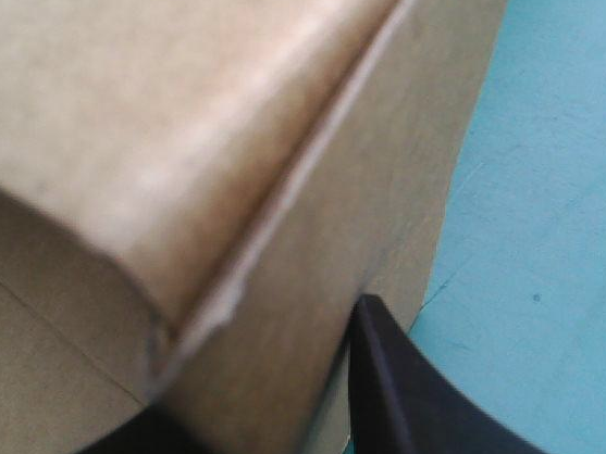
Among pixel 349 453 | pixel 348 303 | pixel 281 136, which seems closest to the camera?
pixel 281 136

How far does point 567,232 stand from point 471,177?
1.80 inches

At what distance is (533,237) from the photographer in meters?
0.230

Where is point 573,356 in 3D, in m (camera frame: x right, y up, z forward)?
(0.103, -0.049, 0.209)

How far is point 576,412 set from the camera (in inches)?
7.94

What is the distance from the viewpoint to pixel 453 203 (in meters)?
0.242

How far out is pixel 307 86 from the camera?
7.1 cm

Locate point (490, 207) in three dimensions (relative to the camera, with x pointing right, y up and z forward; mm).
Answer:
(83, 9, 238)

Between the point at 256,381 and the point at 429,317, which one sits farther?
the point at 429,317

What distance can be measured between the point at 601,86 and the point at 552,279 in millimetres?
103

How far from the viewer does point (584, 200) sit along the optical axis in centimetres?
23.3

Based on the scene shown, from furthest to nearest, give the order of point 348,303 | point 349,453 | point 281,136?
point 349,453 > point 348,303 > point 281,136

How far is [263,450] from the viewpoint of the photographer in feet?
0.293

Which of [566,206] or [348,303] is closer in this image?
[348,303]

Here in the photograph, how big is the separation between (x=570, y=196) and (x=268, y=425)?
196 mm

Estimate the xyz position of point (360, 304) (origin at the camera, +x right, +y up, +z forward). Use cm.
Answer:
(1.2, -1.6, 11.2)

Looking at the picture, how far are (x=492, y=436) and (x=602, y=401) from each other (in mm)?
160

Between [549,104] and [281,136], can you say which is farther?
[549,104]

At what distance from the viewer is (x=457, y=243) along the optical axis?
0.234 m

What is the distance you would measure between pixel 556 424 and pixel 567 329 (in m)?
0.036

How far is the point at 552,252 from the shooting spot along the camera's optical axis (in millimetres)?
226

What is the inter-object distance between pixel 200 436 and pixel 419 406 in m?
0.031

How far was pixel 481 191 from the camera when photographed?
0.793ft
